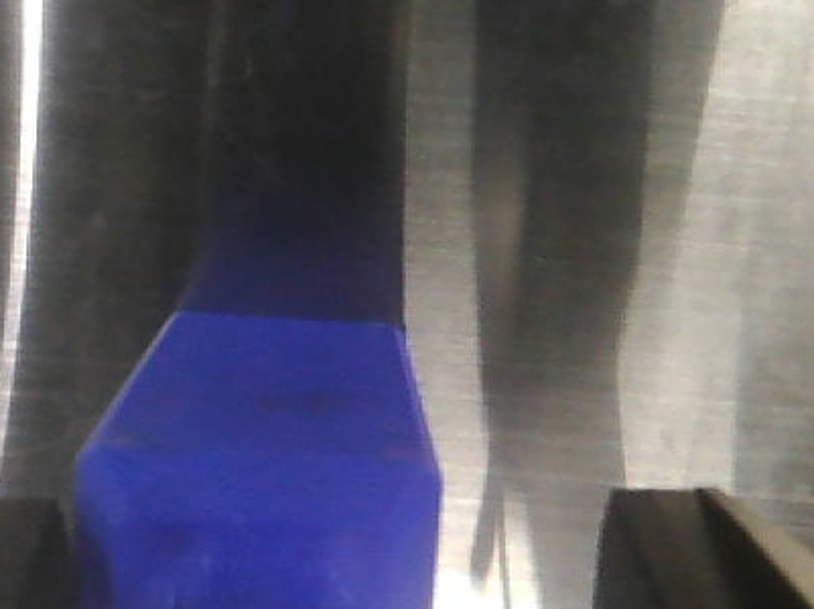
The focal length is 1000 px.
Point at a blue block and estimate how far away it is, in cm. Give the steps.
Pixel: (260, 474)
Opposite edges: (80, 551), (431, 574)
Span in the image = √((431 - 80)² + (574 - 551)²) = 352 px
Actual span ≈ 3.9 cm
Depth = focal length × actual span / span in the image = 1000 × 3.9 / 352 = 11.1 cm
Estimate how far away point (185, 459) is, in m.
0.12
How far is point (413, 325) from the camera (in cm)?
18.9
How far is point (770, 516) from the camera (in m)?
0.20
